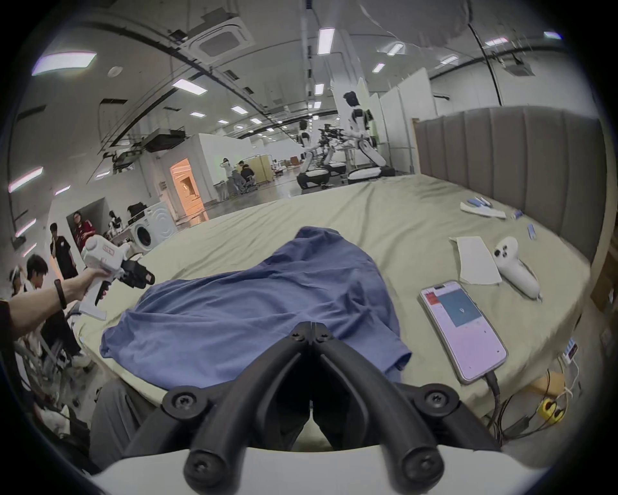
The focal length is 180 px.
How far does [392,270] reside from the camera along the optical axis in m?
0.301

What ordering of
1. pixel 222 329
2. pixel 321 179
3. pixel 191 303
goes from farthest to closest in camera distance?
pixel 321 179 → pixel 191 303 → pixel 222 329

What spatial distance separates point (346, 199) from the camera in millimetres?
783

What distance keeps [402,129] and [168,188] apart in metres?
8.774

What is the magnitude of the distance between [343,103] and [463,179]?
6077 millimetres

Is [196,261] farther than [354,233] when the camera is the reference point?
Yes

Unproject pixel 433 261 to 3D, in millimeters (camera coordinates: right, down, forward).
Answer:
(227, 26, 284)

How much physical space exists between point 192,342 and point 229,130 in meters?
8.961

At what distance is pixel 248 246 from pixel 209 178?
24.648 feet

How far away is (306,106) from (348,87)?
2.624 metres

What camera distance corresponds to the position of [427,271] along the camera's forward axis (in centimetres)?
27.0

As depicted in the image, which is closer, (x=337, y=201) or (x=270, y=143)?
(x=337, y=201)

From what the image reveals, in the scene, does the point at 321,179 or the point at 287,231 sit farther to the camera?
the point at 321,179

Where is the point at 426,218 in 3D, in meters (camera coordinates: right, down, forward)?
(0.321, -0.079, 0.434)

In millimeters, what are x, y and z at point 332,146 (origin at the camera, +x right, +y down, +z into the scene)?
(637, -2820, 4576)

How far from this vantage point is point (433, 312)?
0.635 ft

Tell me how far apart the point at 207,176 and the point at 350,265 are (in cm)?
791.3

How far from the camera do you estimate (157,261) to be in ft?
2.388

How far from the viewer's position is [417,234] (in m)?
0.380

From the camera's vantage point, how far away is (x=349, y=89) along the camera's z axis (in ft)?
14.554

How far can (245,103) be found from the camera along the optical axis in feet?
19.275

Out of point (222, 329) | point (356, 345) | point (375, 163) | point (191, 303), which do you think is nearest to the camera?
point (356, 345)

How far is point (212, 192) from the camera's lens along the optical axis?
6.668m
